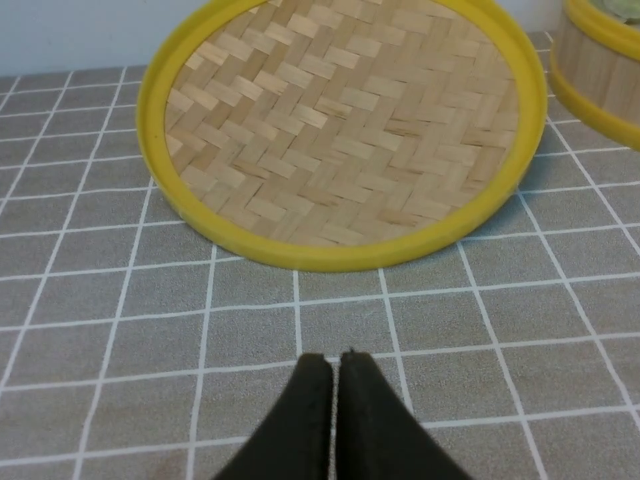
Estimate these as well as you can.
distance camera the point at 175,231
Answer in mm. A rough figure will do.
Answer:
371mm
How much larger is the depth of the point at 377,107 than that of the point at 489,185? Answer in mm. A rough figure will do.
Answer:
66mm
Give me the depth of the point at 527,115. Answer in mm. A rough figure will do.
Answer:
380mm
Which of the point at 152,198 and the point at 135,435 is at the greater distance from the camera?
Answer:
the point at 152,198
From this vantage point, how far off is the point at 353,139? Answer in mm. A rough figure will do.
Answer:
407mm
